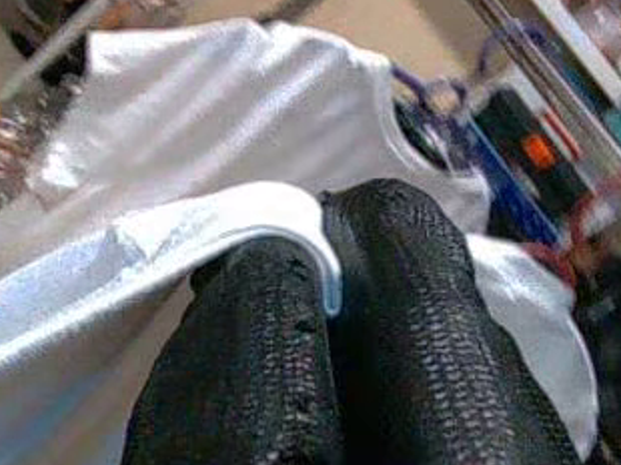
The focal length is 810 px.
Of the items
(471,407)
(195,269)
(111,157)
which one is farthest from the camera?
(111,157)

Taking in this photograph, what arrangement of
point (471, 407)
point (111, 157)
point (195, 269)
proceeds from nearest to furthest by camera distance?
point (471, 407) → point (195, 269) → point (111, 157)

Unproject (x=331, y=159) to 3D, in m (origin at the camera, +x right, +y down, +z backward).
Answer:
(0.015, -0.057, -0.612)

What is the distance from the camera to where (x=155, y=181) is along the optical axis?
24.13 inches

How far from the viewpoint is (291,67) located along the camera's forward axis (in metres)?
0.595

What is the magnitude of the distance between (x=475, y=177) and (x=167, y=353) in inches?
23.23

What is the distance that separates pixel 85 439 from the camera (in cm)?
10.5

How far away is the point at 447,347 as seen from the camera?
6.8 cm

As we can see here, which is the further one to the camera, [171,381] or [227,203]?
[227,203]

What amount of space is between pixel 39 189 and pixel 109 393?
1.815 feet

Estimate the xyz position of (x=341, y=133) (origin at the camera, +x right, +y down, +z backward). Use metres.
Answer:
(0.023, -0.076, -0.607)

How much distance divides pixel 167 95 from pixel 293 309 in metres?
0.541

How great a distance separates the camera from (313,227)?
0.087 metres

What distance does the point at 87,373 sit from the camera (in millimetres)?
97

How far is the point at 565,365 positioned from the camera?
55.2cm

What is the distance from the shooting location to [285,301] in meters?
0.072

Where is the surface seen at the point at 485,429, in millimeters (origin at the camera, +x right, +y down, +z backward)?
(13, 14, -62)

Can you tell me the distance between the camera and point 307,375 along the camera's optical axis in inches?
2.54

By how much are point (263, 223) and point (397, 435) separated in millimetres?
29

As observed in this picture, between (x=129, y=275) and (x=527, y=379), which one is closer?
(x=527, y=379)

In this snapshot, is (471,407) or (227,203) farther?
(227,203)

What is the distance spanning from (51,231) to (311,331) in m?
0.594

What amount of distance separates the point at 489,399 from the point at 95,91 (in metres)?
0.562
